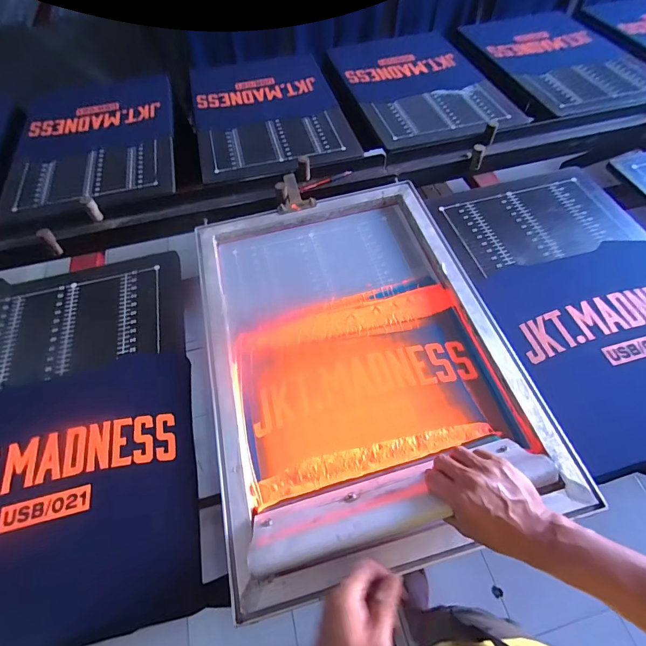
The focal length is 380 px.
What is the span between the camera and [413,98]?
1037mm

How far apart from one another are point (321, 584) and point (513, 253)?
2.122 feet

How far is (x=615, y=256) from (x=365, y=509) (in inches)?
26.52

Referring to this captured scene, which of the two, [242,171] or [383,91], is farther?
[383,91]

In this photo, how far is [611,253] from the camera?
2.368ft

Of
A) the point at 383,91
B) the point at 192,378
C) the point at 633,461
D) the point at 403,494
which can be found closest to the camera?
the point at 403,494

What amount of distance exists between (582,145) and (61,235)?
1.146m

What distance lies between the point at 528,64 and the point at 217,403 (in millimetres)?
1267

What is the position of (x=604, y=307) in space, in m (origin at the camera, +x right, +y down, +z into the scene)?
(0.491, -0.028, 0.659)

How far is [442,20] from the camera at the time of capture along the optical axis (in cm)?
165.6

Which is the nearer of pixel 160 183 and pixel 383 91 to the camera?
pixel 160 183

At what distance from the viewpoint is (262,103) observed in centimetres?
105.0

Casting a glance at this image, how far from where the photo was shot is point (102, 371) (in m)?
0.634

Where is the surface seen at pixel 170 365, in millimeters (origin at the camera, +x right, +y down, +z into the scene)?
(-259, 72, 641)

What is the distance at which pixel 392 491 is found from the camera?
44.9cm

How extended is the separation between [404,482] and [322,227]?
515 mm

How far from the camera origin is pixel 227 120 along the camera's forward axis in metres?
1.009

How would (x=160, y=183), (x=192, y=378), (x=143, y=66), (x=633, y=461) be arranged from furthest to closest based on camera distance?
1. (x=143, y=66)
2. (x=160, y=183)
3. (x=633, y=461)
4. (x=192, y=378)

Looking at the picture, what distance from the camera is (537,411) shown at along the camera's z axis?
533 millimetres

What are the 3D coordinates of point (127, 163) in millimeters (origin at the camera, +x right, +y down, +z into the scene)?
(-478, -391, 925)

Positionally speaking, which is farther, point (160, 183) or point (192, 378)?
point (160, 183)

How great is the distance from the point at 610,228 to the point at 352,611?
0.812 m

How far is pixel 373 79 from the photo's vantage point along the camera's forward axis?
1096 mm
